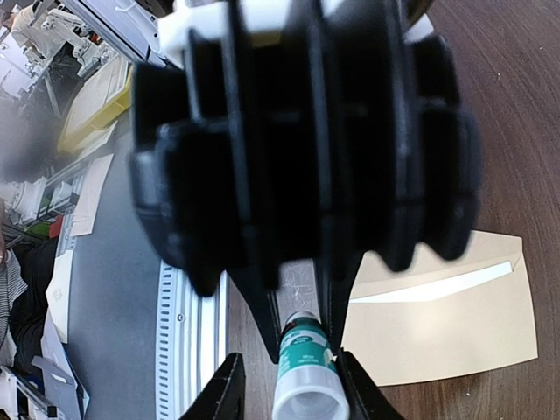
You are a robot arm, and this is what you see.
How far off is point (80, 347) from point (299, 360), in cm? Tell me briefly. Straight-line distance, point (299, 360) to point (80, 347): 60.9 cm.
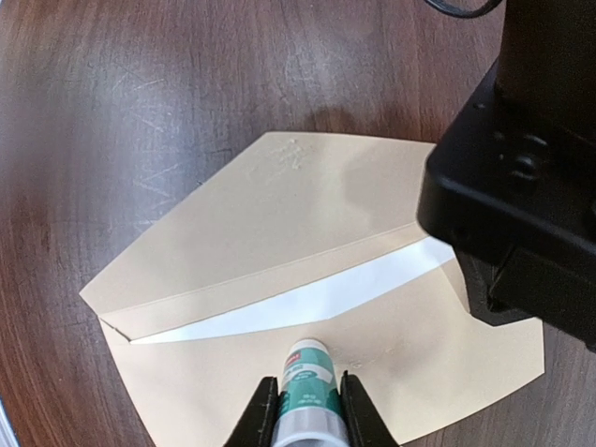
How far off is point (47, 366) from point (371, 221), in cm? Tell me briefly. Straight-line distance, point (371, 221) to point (47, 366): 20.0 cm.
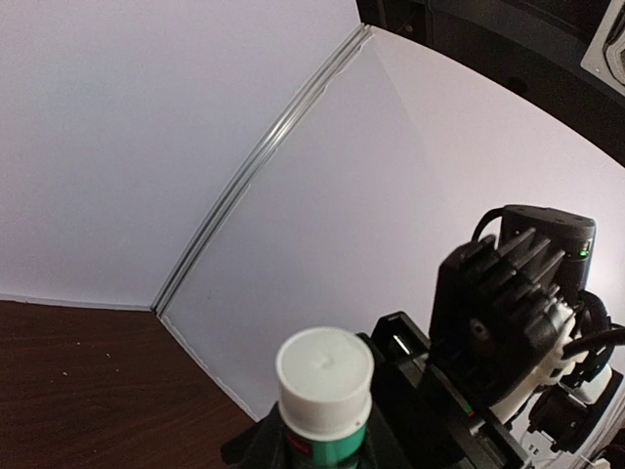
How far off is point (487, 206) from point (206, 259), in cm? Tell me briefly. Straight-line distance, point (206, 259) to point (487, 206): 66.1 cm.
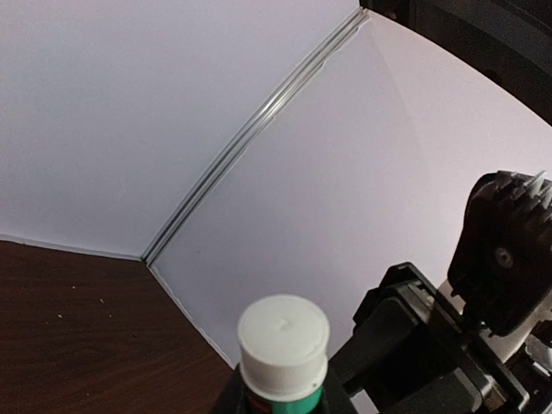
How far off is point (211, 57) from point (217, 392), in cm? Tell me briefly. Straight-line distance, point (217, 392) to point (211, 57): 64.8 cm.
